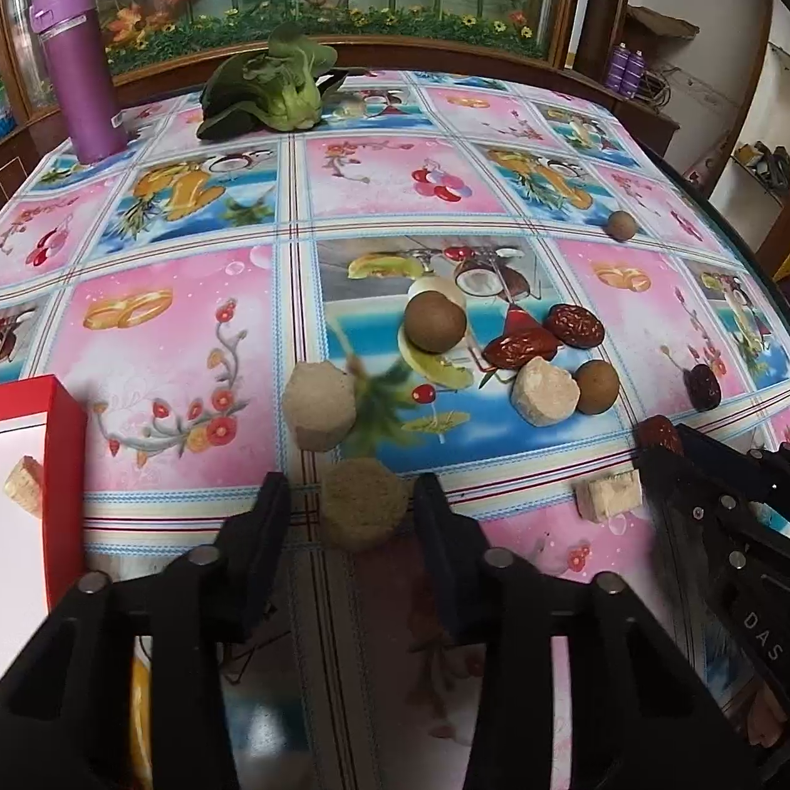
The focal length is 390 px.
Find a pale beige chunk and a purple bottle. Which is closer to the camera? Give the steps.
Pale beige chunk: pixel (320, 403), depth ≈ 12.5 cm
Purple bottle: pixel (90, 123), depth ≈ 25.2 cm
Comparison: 12.5 < 25.2
Closer to the camera: pale beige chunk
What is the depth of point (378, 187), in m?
0.227
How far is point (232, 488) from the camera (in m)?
0.127
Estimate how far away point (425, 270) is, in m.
0.184
